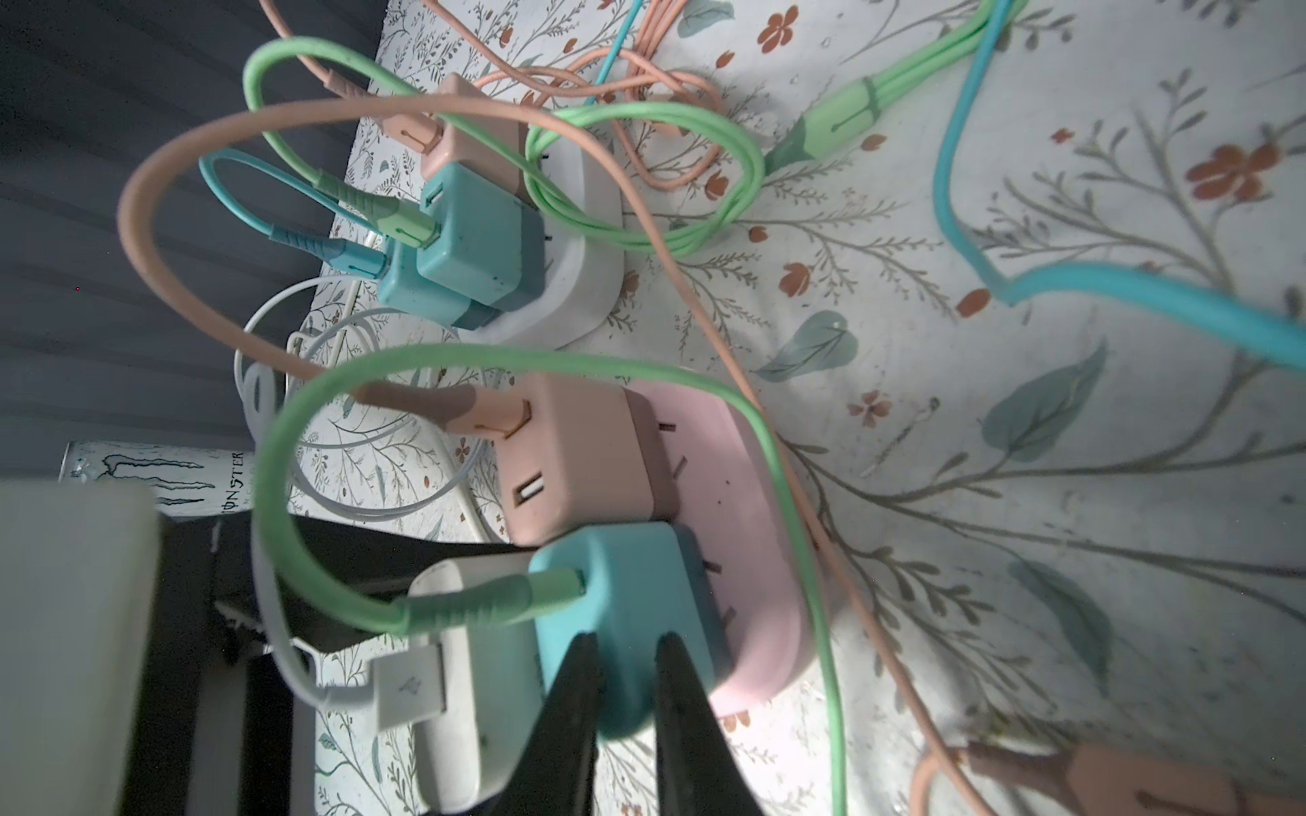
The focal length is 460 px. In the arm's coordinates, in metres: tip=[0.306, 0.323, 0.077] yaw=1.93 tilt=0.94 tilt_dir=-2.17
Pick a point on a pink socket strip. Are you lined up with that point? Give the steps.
Pink socket strip: at (750, 537)
Spot straight below the gripper: (625, 659)
Gap right in the image ~ 0.011 m
Gap up in the image ~ 0.021 m
Image right, in the arm's axes = (cos(yaw), sin(yaw)) = (cos(1.93), sin(1.93)) = (-0.352, 0.936)
Image up, in the arm's axes = (-sin(yaw), cos(yaw)) = (-0.936, -0.352)
Move = gap right * image right + gap up * image up = 0.011 * (-0.352, 0.936) + 0.021 * (-0.936, -0.352) = (-0.024, 0.003) m
Goal = tip + move = (0.306, 0.323) + (-0.024, 0.003) = (0.282, 0.326) m
Length of the move = sqrt((-0.024)**2 + 0.003**2) = 0.024 m
Lined up (within 0.02 m)? 0.024 >= 0.02, so no
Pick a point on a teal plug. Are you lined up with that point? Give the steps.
Teal plug: at (622, 585)
Spot straight below the gripper: (625, 659)
Gap right in the image ~ 0.000 m
Gap up in the image ~ 0.013 m
Image right, in the arm's axes = (cos(yaw), sin(yaw)) = (cos(1.93), sin(1.93)) = (-0.352, 0.936)
Image up, in the arm's axes = (-sin(yaw), cos(yaw)) = (-0.936, -0.352)
Move = gap right * image right + gap up * image up = 0.000 * (-0.352, 0.936) + 0.013 * (-0.936, -0.352) = (-0.012, -0.005) m
Goal = tip + move = (0.306, 0.323) + (-0.012, -0.005) = (0.294, 0.318) m
Length of the move = sqrt((-0.012)**2 + (-0.005)**2) = 0.013 m
Lined up (within 0.02 m)? 0.013 < 0.02, so yes
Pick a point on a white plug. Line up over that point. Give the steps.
White plug: at (466, 706)
Spot straight below the gripper: (625, 659)
Gap right in the image ~ -0.029 m
Gap up in the image ~ -0.009 m
Image right, in the arm's axes = (cos(yaw), sin(yaw)) = (cos(1.93), sin(1.93)) = (-0.352, 0.936)
Image up, in the arm's axes = (-sin(yaw), cos(yaw)) = (-0.936, -0.352)
Move = gap right * image right + gap up * image up = -0.029 * (-0.352, 0.936) + (-0.009) * (-0.936, -0.352) = (0.019, -0.024) m
Goal = tip + move = (0.306, 0.323) + (0.019, -0.024) = (0.325, 0.299) m
Length of the move = sqrt(0.019**2 + (-0.024)**2) = 0.031 m
Lined up already (within 0.02 m)? 0.031 >= 0.02, so no
